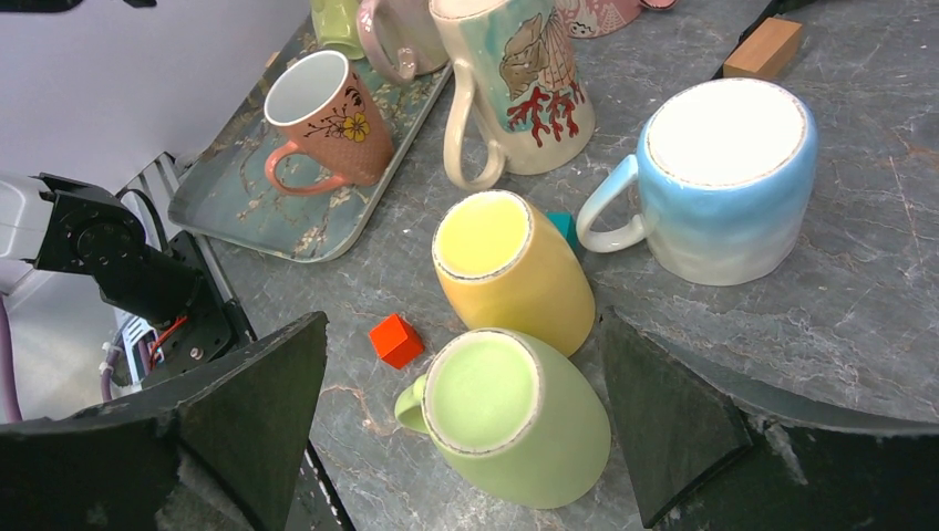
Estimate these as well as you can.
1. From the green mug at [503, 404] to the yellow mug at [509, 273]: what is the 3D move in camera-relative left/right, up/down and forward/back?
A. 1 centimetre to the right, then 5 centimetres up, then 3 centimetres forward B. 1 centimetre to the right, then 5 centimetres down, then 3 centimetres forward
A. 1 centimetre to the right, then 5 centimetres up, then 3 centimetres forward
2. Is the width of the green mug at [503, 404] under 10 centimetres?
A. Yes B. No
A. Yes
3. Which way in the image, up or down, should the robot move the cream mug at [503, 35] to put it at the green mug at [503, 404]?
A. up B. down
B. down
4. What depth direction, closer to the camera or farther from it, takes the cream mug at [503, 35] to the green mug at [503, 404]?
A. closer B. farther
A. closer
